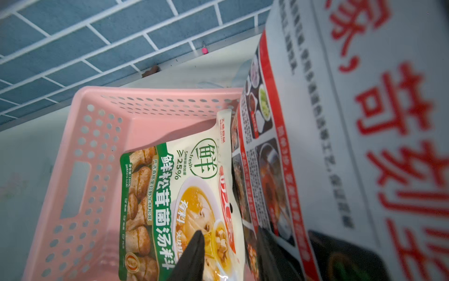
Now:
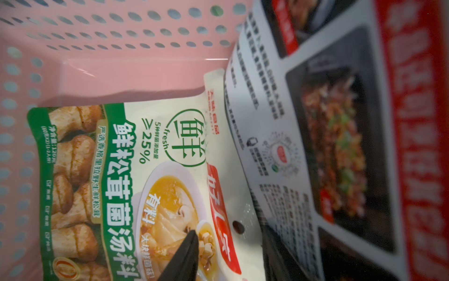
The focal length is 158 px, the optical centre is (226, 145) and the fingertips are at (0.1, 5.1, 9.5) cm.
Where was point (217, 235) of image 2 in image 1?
[226, 228]
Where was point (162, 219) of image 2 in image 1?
[189, 219]
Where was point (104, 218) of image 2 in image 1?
[154, 221]
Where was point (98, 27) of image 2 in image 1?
[158, 103]
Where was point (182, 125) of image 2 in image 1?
[200, 150]
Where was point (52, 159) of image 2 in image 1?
[128, 184]
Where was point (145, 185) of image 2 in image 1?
[178, 194]
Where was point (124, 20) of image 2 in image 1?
[174, 101]
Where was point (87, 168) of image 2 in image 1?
[146, 186]
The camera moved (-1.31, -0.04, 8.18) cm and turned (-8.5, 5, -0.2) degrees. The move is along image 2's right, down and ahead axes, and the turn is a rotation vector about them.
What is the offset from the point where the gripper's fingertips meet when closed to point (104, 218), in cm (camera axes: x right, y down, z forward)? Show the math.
Match in image 1: (154, 221)
Lens distortion: small
With the camera's turn undone = (154, 221) rotated by (8.5, -5, 0.2) degrees = (141, 196)
Parallax in x = 141 - 104 = 37 px
Pixels from centre = 141 - 226 = -85 px
Depth = (focal length * move right - pixels from centre * move ahead) / parallax = (158 * (-1.31) - (-85) * 8.18) / 37 = (-206.98 - (-695.3)) / 37 = 488.32 / 37 = 13.2 cm
Right of the camera ~ -10.3 cm
Down from the camera ~ 5.7 cm
From the fingertips = (right, down, depth) - fingertips = (-10.3, 5.7, 13.2) - (0.1, 5.1, 9.5) = (-10.4, 0.6, 3.7) cm
Between the fingers? no
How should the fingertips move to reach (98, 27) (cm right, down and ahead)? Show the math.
Match in image 1: (158, 103)
Lens distortion: small
With the camera's turn undone = (158, 103) rotated by (8.5, -5, 0.2) degrees = (137, 74)
Parallax in y = 74 - 27 = 47 px
Pixels from centre = 74 - 145 = -71 px
Depth = (focal length * move down - pixels from centre * move ahead) / parallax = (158 * (-0.04) - (-71) * 8.18) / 47 = (-6.32 - (-580.78)) / 47 = 574.46 / 47 = 12.2 cm
Right of the camera ~ -10.0 cm
Down from the camera ~ -8.6 cm
From the fingertips = (right, down, depth) - fingertips = (-10.0, -8.6, 12.2) - (0.1, 5.1, 9.5) = (-10.1, -13.7, 2.7) cm
Between the fingers? no
